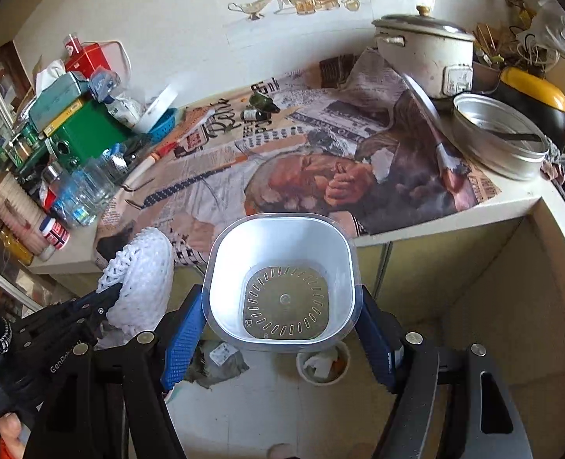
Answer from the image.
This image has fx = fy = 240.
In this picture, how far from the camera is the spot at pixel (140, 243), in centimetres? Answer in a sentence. Seen from the camera, the spot at pixel (140, 243) lies at a depth of 17.0 centimetres.
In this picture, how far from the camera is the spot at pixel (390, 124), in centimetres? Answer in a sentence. Seen from the camera, the spot at pixel (390, 124) lies at a depth of 40.5 centimetres.
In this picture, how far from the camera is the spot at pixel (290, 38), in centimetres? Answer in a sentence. Seen from the camera, the spot at pixel (290, 38) lies at a depth of 52.1 centimetres.
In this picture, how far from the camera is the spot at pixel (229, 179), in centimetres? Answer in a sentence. Seen from the camera, the spot at pixel (229, 179) lies at a depth of 40.4 centimetres.
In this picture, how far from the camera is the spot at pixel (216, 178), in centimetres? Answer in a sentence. Seen from the camera, the spot at pixel (216, 178) lies at a depth of 41.5 centimetres.
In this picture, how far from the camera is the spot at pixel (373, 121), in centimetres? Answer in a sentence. Seen from the camera, the spot at pixel (373, 121) lies at a depth of 42.7 centimetres.
